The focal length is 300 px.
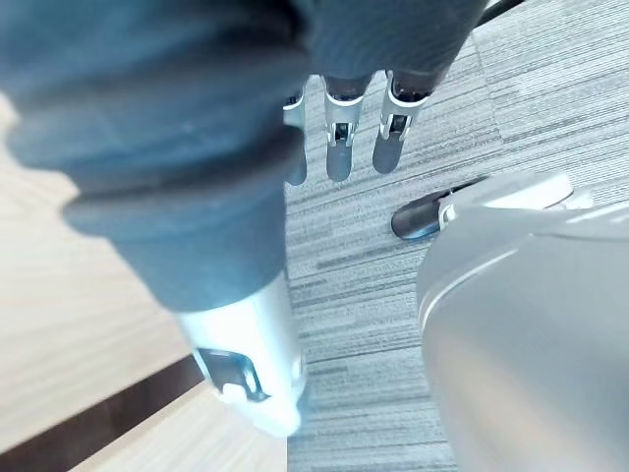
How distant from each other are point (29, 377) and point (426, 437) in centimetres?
61.2

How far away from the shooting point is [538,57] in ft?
1.619

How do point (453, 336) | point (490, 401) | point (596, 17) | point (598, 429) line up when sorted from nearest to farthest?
point (598, 429), point (490, 401), point (453, 336), point (596, 17)

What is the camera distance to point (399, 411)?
0.575 meters

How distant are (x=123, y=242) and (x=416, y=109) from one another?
0.130 meters

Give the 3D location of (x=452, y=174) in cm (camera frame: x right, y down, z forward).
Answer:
(26.5, -13.2, 53.8)

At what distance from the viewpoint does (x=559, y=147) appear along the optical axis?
491mm

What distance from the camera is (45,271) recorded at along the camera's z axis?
312mm

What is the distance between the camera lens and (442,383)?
14.0 centimetres

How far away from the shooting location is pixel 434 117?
21.31 inches

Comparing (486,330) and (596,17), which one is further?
(596,17)

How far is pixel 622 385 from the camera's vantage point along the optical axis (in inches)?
3.18

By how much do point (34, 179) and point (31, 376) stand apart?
20.5cm

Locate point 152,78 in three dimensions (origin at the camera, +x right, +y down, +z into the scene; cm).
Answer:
(-1.7, -1.9, 3.3)

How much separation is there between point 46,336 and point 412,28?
0.393 m

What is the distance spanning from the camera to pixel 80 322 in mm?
331

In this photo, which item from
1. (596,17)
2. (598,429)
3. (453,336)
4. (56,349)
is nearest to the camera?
(598,429)

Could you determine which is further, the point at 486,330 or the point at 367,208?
the point at 367,208

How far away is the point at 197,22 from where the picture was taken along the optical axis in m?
0.033

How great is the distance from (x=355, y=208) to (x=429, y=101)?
233 millimetres

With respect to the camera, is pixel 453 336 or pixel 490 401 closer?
pixel 490 401

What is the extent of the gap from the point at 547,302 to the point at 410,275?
1.514 ft

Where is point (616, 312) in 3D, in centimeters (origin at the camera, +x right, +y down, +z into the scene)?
(10.1, 2.1, 9.4)
